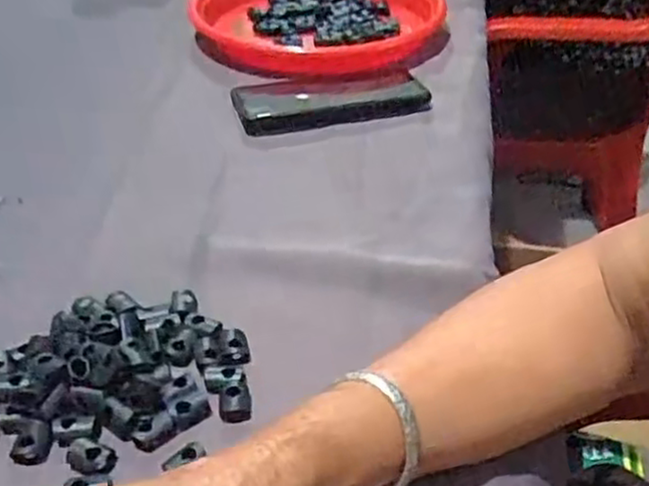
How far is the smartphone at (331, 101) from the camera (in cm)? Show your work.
Opposite edges: (236, 113), (430, 92)
Physical span across the view ~ 16.6 cm
Apparent span = sqrt((430 - 236)**2 + (113 - 92)**2) = 195 px
Focal length ~ 720 px
Distance from the camera = focal length * physical span / apparent span = 720 * 16.6 / 195 = 61.3 cm
